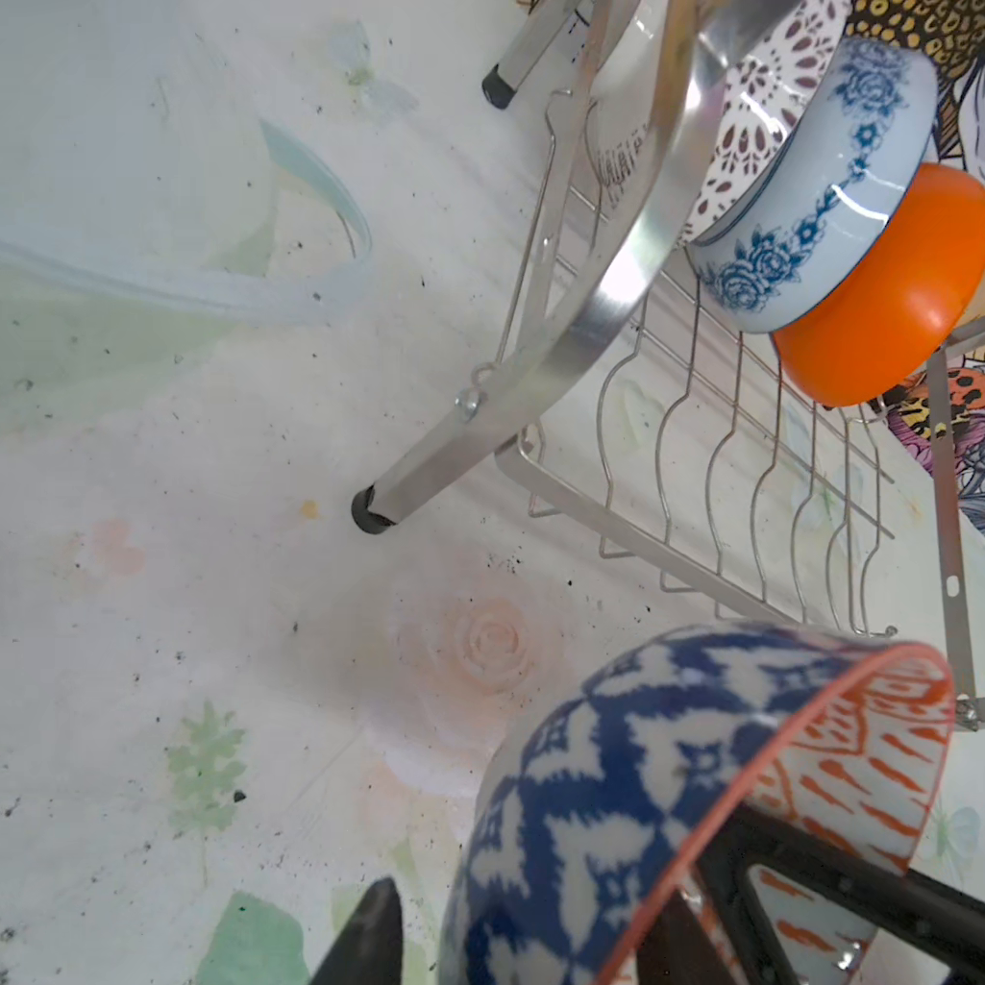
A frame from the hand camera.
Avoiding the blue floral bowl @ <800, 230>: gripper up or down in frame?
Down

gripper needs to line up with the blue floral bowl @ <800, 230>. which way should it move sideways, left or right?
Right

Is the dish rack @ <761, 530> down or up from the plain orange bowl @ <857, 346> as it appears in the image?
Down

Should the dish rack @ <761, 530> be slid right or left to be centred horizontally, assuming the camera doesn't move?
Left

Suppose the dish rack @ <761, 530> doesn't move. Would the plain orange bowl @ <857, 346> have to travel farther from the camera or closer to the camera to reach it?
Farther

